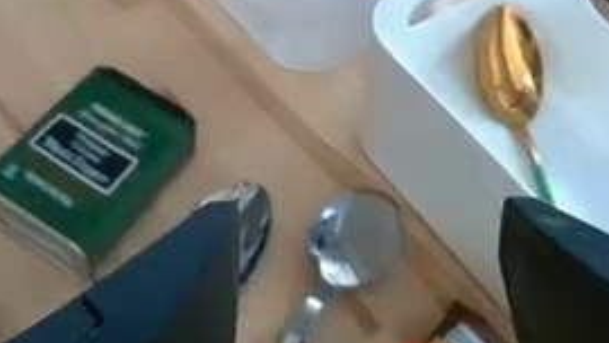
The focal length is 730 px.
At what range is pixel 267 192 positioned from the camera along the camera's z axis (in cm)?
35.9

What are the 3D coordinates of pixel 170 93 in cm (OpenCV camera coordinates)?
(-7.0, -4.1, 38.3)

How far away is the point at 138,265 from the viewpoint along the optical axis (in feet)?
0.28

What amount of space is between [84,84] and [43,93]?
0.04 metres

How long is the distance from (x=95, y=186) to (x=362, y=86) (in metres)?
0.16

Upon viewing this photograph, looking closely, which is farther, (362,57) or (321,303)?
(362,57)

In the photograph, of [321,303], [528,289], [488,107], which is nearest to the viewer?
[528,289]

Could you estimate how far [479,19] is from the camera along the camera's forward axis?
15.18 inches

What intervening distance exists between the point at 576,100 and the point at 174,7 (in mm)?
232

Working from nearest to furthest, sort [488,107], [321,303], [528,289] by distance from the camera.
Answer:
[528,289], [321,303], [488,107]

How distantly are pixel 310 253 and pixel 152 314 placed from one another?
0.27 meters

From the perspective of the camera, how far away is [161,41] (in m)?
0.40

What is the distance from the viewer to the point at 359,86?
1.322 ft

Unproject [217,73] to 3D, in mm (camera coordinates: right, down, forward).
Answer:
(-46, -53, 395)

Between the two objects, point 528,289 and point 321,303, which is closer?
point 528,289

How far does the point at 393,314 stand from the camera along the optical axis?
1.097ft

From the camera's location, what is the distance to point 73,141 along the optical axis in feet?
1.06

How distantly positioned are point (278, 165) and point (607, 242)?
280mm

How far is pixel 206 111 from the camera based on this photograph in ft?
1.25

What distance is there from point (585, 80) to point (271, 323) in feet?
0.72

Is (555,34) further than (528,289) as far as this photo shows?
Yes

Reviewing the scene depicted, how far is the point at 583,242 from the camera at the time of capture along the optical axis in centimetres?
9.3

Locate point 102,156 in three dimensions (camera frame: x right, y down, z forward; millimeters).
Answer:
(-87, -7, 321)
